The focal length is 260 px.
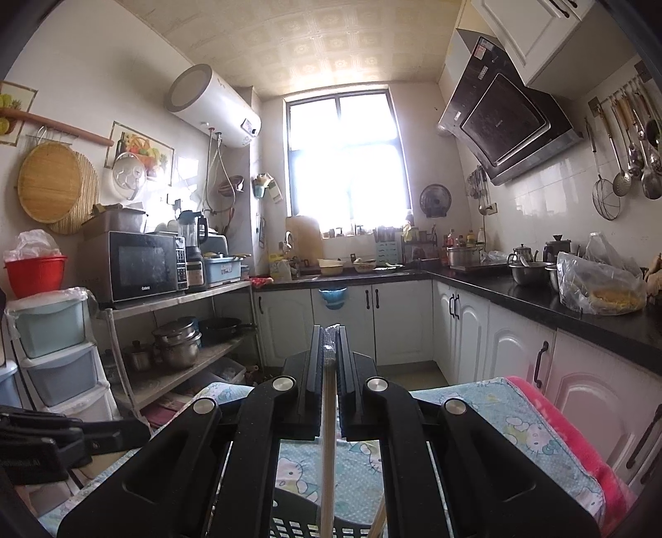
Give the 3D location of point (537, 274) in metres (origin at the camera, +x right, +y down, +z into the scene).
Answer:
(0.673, 0.009, 0.614)

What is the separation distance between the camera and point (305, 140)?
236.0 centimetres

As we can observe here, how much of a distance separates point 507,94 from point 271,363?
7.312ft

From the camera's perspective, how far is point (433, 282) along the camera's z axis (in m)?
1.566

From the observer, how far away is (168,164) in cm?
134.7

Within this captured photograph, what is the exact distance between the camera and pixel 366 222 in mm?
2262

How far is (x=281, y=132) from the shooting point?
7.451 feet

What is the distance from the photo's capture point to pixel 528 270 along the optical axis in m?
0.653

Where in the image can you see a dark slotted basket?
[298,526]

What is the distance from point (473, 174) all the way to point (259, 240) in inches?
76.79

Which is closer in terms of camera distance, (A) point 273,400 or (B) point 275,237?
(A) point 273,400

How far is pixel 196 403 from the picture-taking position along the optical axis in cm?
6.4

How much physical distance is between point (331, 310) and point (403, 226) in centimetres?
100.8

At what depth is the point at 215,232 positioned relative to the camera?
5.685ft

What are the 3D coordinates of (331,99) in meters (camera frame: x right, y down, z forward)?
(0.026, -1.869, 2.308)

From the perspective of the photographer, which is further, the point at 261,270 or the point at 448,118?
the point at 261,270

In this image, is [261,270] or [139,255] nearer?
[139,255]

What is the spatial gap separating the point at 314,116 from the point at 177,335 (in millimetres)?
2432

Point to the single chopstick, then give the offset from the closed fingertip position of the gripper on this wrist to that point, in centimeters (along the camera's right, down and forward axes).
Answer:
[328,434], offset (-0.1, 4.0, -2.7)
